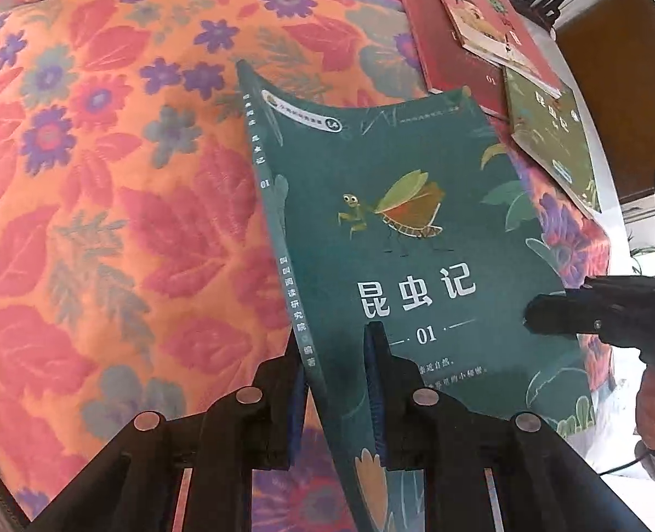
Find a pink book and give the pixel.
491,17
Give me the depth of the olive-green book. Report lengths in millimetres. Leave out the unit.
277
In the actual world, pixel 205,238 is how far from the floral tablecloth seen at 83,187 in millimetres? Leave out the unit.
74
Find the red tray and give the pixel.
Can't see any red tray
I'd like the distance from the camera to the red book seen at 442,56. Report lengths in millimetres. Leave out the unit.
242
